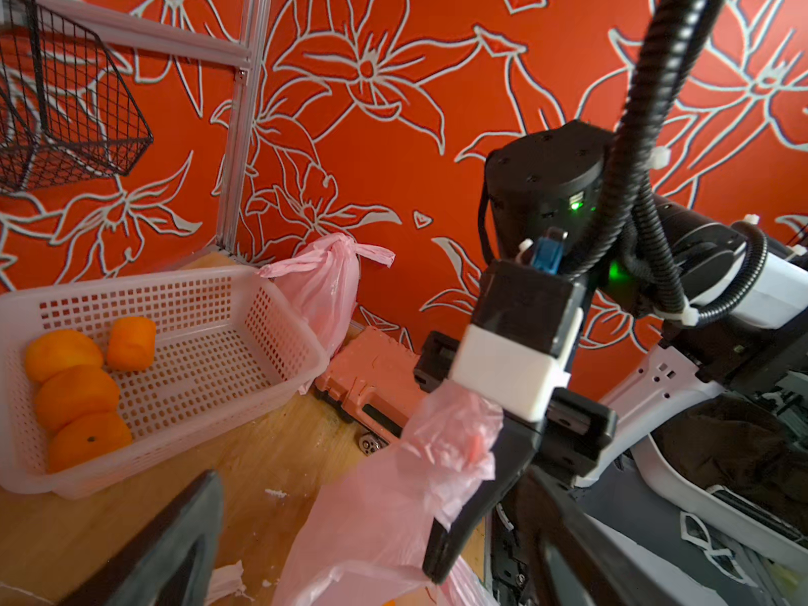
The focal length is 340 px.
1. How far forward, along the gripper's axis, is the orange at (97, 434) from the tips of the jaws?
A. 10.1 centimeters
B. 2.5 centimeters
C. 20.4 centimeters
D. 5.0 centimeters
C
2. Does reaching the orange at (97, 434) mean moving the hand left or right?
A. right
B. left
B
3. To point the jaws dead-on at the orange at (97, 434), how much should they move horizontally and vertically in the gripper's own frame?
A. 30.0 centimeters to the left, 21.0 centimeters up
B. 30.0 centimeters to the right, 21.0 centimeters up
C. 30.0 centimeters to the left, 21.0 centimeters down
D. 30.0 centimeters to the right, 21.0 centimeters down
C
